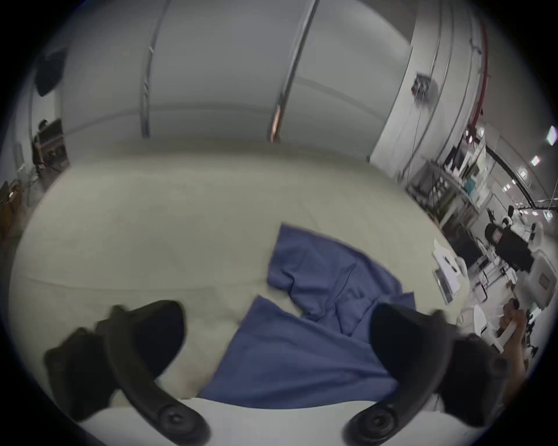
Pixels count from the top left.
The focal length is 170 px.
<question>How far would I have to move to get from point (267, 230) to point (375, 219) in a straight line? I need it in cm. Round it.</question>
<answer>41 cm.</answer>
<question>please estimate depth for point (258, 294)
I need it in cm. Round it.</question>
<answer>26 cm.</answer>
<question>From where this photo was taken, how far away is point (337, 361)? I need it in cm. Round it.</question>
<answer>19 cm.</answer>
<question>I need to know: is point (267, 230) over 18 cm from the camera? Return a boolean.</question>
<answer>True</answer>
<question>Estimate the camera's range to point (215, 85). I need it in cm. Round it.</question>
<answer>80 cm.</answer>
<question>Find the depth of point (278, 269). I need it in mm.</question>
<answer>303 mm.</answer>
